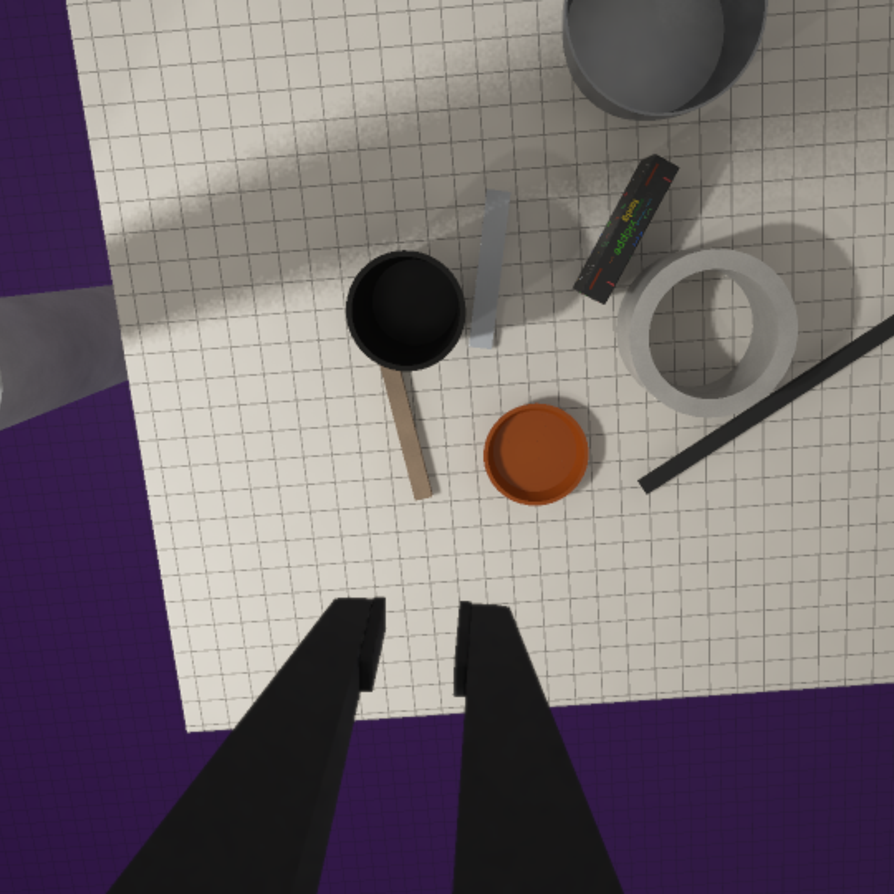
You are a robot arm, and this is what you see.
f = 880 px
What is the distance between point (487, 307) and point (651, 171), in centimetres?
12.6 centimetres.
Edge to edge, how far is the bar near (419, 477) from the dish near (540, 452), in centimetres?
3.9 centimetres.
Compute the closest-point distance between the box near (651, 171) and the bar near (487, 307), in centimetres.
4.6 centimetres.
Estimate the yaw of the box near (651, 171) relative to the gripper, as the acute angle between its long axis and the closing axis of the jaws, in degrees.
65°.
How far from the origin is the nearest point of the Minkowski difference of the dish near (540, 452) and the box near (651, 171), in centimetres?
7.0 centimetres.
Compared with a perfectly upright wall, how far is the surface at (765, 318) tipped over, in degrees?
0°.
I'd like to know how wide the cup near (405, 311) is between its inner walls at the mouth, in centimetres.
5.8 centimetres.
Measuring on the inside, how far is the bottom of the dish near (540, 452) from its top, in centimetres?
1.1 centimetres.
